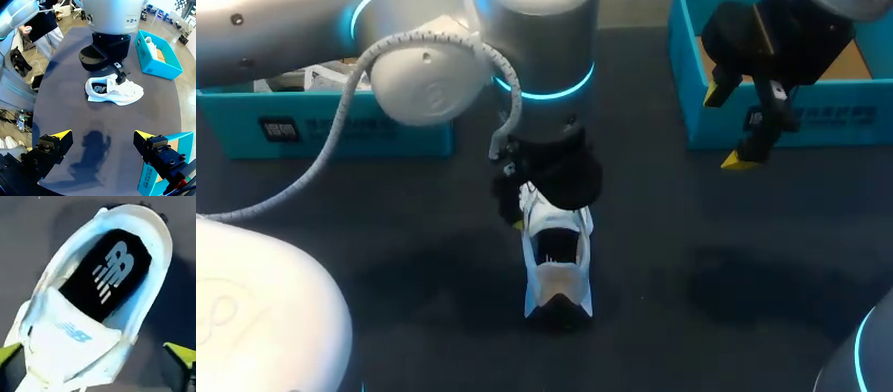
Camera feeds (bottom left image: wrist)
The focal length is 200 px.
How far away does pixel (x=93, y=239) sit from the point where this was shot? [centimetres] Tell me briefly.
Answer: Approximately 16.3 cm.
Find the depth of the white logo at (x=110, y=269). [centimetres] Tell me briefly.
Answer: Maybe 19.5 cm.
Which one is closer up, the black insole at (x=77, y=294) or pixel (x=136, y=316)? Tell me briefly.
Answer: That would be pixel (x=136, y=316).
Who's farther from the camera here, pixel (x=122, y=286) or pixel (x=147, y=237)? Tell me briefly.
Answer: Pixel (x=122, y=286) is the farther one.
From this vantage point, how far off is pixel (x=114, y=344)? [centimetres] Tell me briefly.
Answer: Close to 15.1 cm.
